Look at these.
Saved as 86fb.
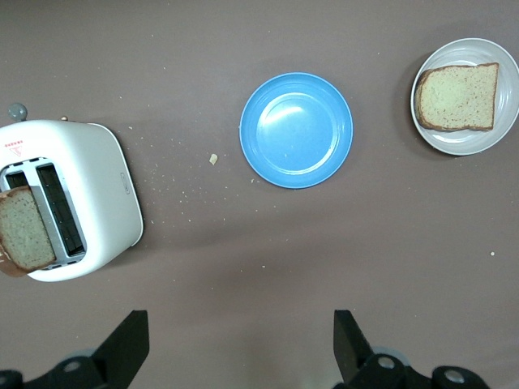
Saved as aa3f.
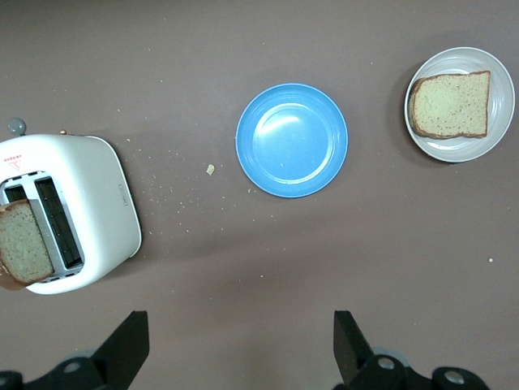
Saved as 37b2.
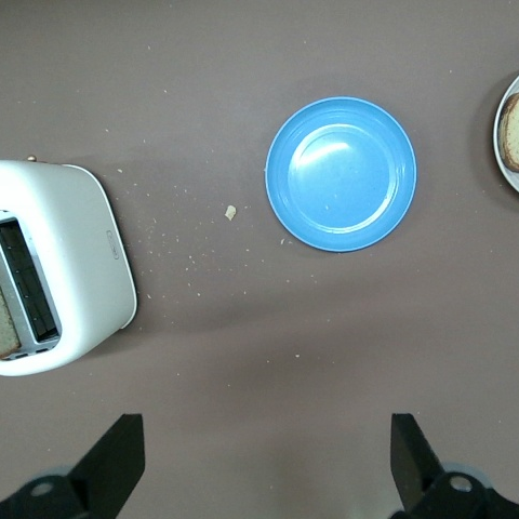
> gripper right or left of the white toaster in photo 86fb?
right
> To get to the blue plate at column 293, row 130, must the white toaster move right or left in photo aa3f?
right
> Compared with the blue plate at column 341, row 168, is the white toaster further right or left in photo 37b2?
left
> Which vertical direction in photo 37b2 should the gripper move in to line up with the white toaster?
up
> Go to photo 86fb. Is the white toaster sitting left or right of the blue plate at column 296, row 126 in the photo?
left
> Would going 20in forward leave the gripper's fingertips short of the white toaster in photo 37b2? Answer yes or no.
no
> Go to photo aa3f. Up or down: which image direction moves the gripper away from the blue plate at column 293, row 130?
down
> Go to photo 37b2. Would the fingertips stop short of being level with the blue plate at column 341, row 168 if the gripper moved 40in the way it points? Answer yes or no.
no
